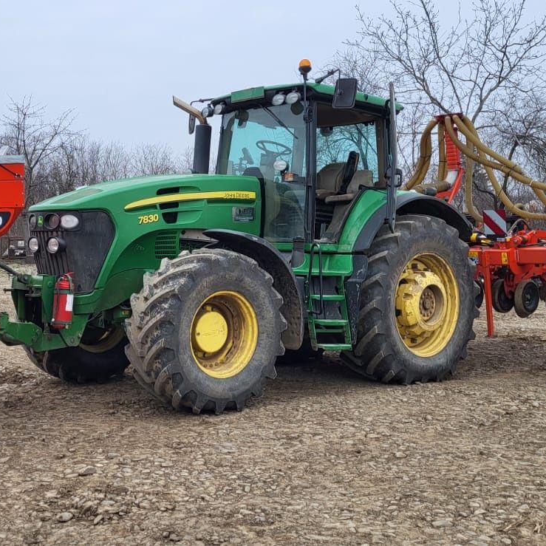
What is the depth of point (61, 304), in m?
5.67
